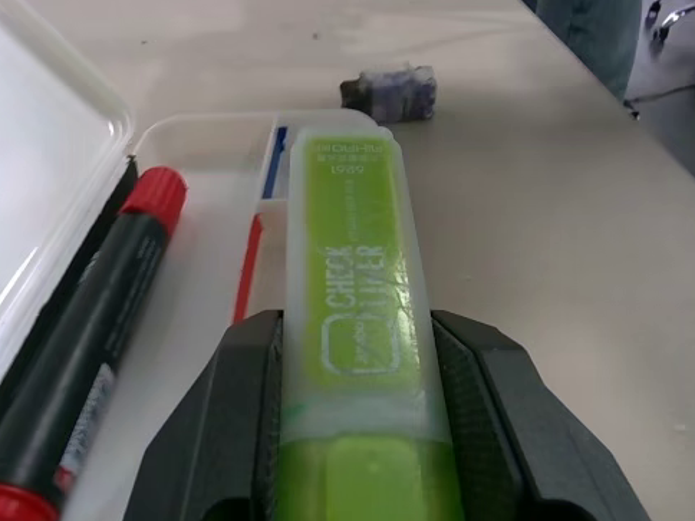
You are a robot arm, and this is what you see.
### In this image, which is closer: the surface at 345,448 or the surface at 152,382? Reply in plain English.
Looks like the surface at 345,448.

### Estimate how far from the lens the surface at 91,448 is. [cm] No need to be exact. Reply in plain English.
Estimated at 13 cm.

### Can you tell me whether the surface at 411,27 or the surface at 154,451 is closer to the camera? Reply in plain English.
The surface at 154,451, it seems.

### distance camera the surface at 666,165
[cm] No need to be exact. Reply in plain English.
Somewhere near 22 cm.

### How far into the scene is the surface at 171,148, counting from the camera (cm)? No need to be exact. Reply in plain English.
That's 22 cm.

### Q: distance between the surface at 152,382 and the surface at 171,148 (cm)? No need to be exact. Reply in plain English.
Approximately 11 cm.

